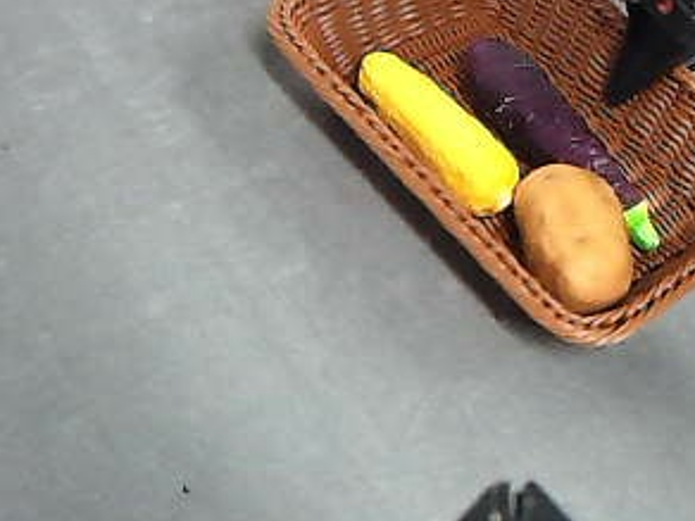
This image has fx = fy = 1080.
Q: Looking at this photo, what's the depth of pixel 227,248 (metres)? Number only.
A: 0.622
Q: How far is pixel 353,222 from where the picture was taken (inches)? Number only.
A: 25.1
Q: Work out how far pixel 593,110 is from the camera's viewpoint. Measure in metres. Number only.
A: 0.691
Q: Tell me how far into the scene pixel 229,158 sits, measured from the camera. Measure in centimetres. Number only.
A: 66.1
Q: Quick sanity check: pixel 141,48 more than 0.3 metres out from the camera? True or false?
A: true
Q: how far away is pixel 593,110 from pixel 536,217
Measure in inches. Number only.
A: 5.2
